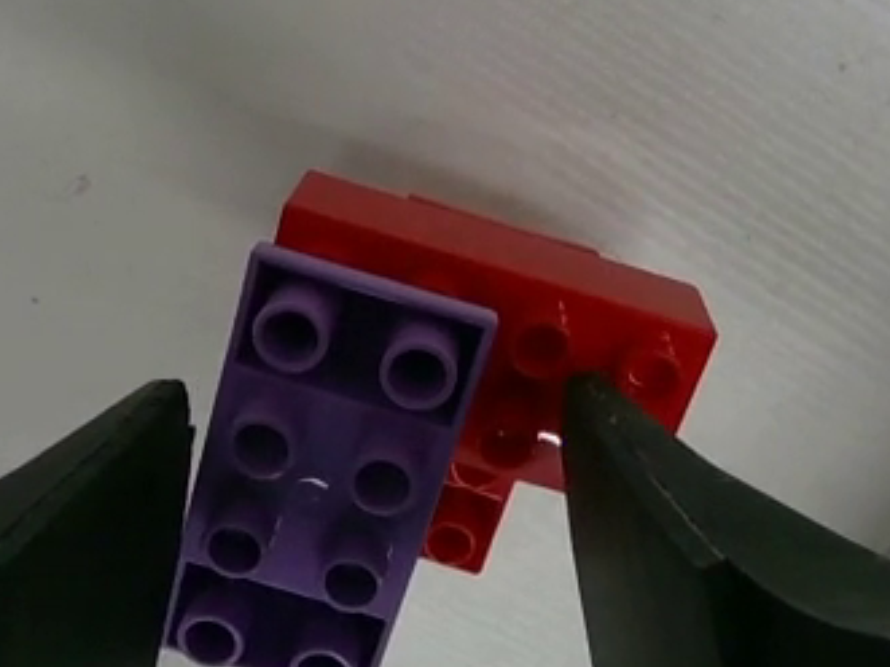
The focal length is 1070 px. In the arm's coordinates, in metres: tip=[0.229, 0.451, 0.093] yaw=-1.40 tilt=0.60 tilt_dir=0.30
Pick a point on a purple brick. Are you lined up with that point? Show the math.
Purple brick: pixel (356, 367)
Where the gripper would land if lowered vertically: (374, 398)
Offset right in the picture ≈ -0.002 m
Offset up in the picture ≈ 0.008 m
Picture right, in the arm's axes = (cos(yaw), sin(yaw)) = (cos(-1.40), sin(-1.40)) = (0.170, -0.985)
Picture up, in the arm's axes = (-sin(yaw), cos(yaw)) = (0.985, 0.170)
Move = offset right × picture right + offset up × picture up = -0.002 × (0.170, -0.985) + 0.008 × (0.985, 0.170) = (0.008, 0.003) m
New position = tip + move = (0.229, 0.451) + (0.008, 0.003) = (0.237, 0.454) m
Length of the move = √(0.008² + 0.003²) = 0.009 m
Lined up (within 0.02 m)? 0.009 < 0.02, so yes
